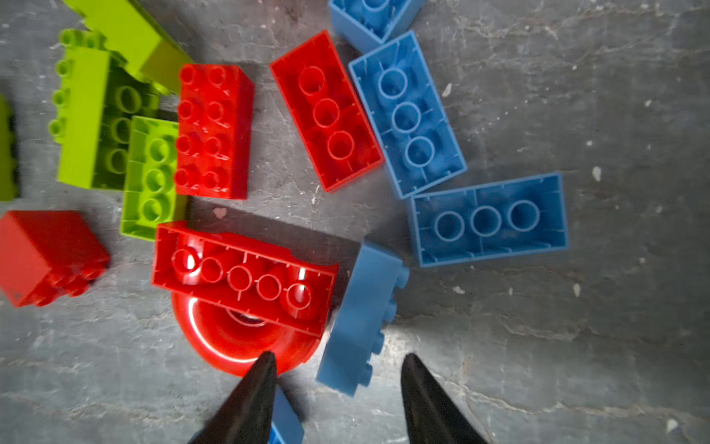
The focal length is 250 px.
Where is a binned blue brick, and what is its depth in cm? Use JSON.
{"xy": [381, 273], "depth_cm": 10.9}
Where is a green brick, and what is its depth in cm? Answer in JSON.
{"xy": [154, 205], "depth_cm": 14.6}
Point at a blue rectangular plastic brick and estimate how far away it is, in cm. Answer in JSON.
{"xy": [390, 73], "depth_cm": 11.5}
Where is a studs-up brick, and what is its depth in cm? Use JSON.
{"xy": [215, 107], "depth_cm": 12.5}
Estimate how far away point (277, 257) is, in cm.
12.2
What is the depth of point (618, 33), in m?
0.122
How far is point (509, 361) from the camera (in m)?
0.135
